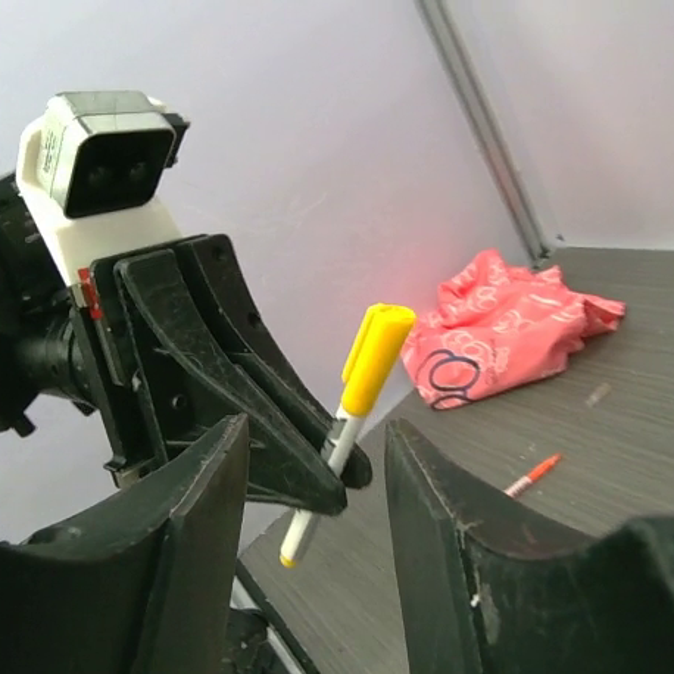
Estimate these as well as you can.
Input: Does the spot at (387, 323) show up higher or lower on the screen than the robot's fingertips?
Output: Higher.
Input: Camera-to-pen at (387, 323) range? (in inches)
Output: 6.6 inches.
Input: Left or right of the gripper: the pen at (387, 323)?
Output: Right.
